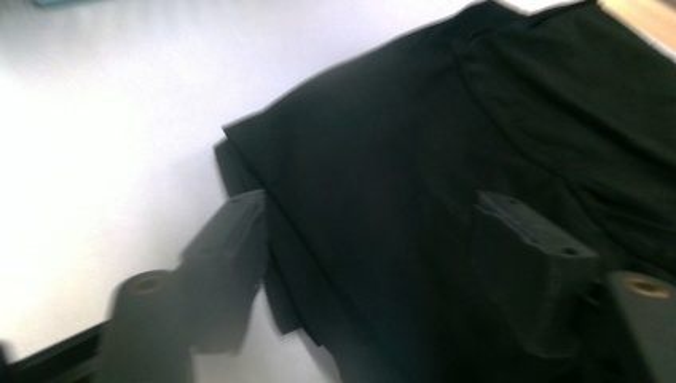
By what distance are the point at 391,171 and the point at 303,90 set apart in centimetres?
6.2

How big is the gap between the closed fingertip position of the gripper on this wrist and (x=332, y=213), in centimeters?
2.7

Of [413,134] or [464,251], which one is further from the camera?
[413,134]

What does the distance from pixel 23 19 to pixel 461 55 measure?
0.265 meters

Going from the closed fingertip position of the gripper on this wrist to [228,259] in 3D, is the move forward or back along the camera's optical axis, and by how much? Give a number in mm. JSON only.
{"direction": "back", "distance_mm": 44}

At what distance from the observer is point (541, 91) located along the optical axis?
0.175 meters

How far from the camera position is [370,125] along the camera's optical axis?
16.0 centimetres

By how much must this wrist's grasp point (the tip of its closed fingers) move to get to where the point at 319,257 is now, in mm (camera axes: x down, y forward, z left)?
(19, 18, 15)

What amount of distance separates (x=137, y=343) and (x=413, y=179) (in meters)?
0.118

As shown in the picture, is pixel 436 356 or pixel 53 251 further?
pixel 53 251

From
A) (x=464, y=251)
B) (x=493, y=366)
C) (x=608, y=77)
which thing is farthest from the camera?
(x=608, y=77)

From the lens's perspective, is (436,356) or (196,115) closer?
(436,356)

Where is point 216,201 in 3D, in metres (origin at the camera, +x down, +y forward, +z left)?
(0.005, 0.160, 0.056)

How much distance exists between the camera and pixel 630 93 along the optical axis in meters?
0.174

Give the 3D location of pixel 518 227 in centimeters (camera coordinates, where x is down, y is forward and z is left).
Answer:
(0.8, 7.6, -4.0)

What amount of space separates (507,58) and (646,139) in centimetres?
7.4

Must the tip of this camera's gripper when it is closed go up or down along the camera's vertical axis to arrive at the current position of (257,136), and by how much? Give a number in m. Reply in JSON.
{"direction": "up", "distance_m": 0.031}

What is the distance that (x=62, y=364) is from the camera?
2.07 inches

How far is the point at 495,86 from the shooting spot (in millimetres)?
176

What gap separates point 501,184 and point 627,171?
5.9cm

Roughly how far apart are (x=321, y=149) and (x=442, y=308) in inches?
3.11

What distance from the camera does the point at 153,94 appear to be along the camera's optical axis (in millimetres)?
191

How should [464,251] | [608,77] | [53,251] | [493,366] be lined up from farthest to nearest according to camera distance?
[608,77], [53,251], [464,251], [493,366]

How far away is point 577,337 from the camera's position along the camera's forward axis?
0.066 metres

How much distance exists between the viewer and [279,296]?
5.29 inches

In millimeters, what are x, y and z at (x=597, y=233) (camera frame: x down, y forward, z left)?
(17, 138, -104)

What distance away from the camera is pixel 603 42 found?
190mm
